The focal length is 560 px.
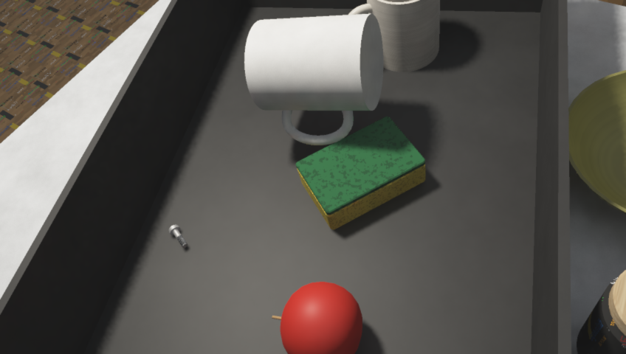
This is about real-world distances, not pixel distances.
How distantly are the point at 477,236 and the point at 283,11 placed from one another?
41.3 cm

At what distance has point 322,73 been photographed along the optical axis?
497 mm

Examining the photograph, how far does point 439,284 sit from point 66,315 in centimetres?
32.8

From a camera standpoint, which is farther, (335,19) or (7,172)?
(7,172)

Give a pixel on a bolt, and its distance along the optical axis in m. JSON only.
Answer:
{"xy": [178, 235], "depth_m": 0.559}

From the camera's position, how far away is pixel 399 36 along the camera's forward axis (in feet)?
1.986

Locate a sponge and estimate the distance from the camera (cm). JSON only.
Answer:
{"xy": [361, 172], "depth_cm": 53.3}

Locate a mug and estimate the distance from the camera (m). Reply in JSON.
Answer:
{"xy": [406, 31], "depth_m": 0.598}

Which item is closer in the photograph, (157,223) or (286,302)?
(286,302)

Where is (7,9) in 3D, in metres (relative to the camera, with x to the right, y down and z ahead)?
(-1.378, -0.755, 2.509)

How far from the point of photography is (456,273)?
49.5cm

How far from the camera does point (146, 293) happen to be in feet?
1.760

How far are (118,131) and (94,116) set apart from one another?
7.62 inches

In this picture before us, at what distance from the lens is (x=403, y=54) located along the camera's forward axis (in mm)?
625

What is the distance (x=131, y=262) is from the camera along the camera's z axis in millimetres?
560

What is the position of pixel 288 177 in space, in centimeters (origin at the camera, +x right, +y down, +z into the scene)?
(-2.6, 0.0, 58.8)

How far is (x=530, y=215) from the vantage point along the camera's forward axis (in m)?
0.515

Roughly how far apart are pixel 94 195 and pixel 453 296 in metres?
0.333

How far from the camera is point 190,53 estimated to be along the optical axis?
0.643m
